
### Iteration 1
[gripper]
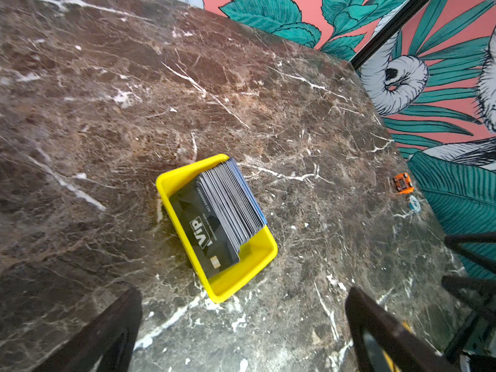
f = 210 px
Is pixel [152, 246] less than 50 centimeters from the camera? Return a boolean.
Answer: true
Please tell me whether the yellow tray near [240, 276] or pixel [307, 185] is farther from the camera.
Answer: pixel [307, 185]
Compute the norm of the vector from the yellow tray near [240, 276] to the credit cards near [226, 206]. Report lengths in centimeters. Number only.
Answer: 7
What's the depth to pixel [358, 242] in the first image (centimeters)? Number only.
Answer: 39

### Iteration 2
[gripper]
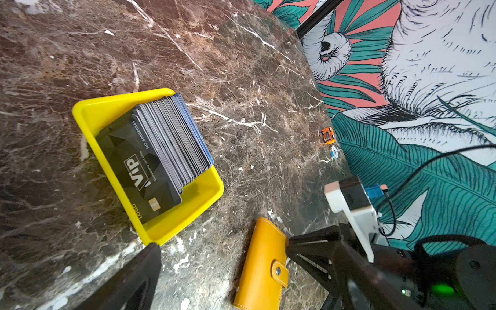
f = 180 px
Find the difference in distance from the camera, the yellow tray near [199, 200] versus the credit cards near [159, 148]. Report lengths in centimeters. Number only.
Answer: 3
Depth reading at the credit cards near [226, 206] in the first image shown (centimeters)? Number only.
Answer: 23
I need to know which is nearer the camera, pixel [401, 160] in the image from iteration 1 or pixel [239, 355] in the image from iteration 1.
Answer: pixel [239, 355] in the image from iteration 1

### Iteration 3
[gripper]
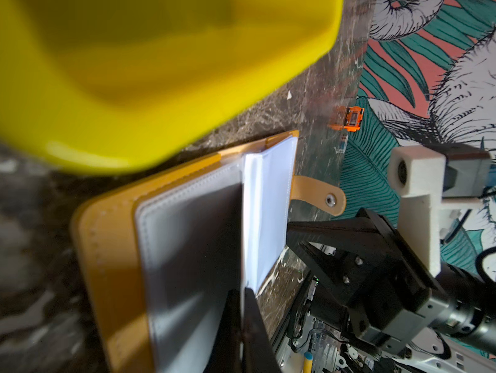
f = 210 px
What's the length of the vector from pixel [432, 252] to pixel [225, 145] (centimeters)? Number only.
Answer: 17

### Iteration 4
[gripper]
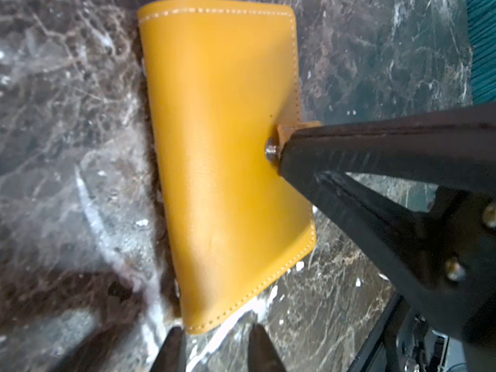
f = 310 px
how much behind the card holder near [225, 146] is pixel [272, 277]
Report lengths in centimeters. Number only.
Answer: 3
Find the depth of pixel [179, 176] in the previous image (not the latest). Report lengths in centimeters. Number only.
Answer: 7
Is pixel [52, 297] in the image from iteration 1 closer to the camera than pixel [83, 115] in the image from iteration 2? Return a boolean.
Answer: false
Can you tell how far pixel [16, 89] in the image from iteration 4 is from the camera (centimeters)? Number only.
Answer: 8
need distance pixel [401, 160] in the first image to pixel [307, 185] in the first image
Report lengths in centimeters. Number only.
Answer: 40
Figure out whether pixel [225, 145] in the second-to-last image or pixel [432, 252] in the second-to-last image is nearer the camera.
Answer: pixel [225, 145] in the second-to-last image
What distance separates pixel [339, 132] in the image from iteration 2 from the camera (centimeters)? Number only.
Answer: 72
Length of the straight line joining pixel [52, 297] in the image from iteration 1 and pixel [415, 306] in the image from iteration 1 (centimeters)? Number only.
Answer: 53
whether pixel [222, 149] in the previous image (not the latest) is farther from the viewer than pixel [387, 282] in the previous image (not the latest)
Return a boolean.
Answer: false
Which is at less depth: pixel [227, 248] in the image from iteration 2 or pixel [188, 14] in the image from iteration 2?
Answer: pixel [227, 248] in the image from iteration 2
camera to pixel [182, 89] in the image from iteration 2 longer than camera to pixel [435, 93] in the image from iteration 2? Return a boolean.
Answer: false
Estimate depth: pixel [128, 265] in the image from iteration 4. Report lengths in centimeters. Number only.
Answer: 10
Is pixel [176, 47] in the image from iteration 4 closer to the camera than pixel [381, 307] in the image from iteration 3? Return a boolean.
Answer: true
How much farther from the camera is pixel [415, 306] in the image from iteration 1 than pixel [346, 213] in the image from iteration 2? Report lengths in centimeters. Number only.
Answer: 16
